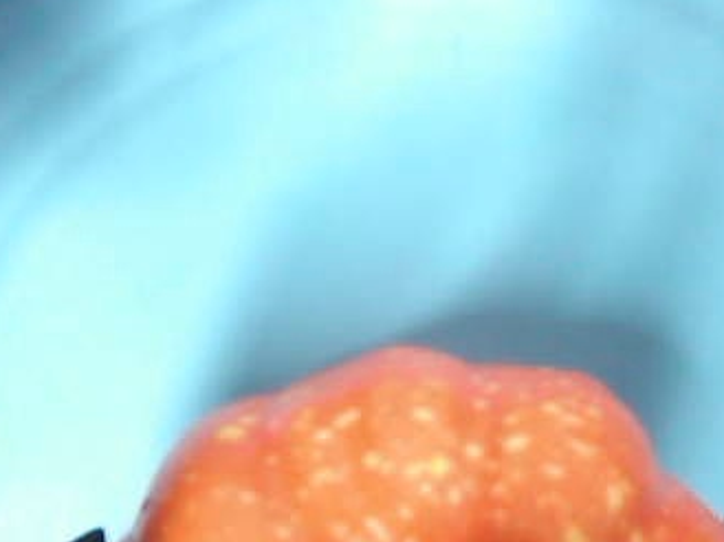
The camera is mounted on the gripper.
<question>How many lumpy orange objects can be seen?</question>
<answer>Just one.</answer>
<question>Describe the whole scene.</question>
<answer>A bumpy, rounded orange object with pale yellowish specks shows at the bottom of the view, cut off by the edge. Behind it is a blurry, smooth light blue surface with soft darker shadows. A small bit of something black is just visible near the bottom left.</answer>
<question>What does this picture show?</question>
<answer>It shows the top of a lumpy orange object with light shiny specks in front of a blurry pale blue background.</answer>
<question>Please report the distance between the lens and the point seen at x=419, y=128.</question>
<answer>about 6.2 inches</answer>
